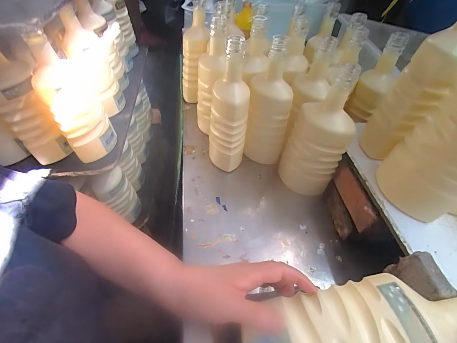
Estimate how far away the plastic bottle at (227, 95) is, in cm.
44.6
